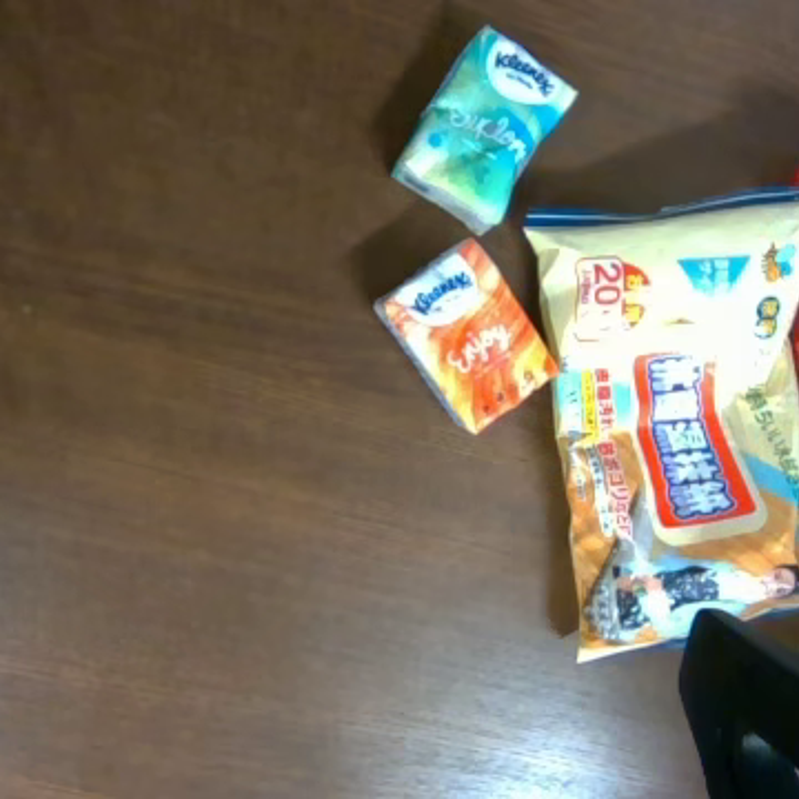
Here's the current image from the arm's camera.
> The packet near (671, 287) is the destination. Which way should the orange kleenex pack near (453, 314) be pushed: left or right? Format: JSON
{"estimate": "right"}
> Can you confirm whether the orange kleenex pack near (453, 314) is wider than 7.9 centimeters? Format: JSON
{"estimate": false}
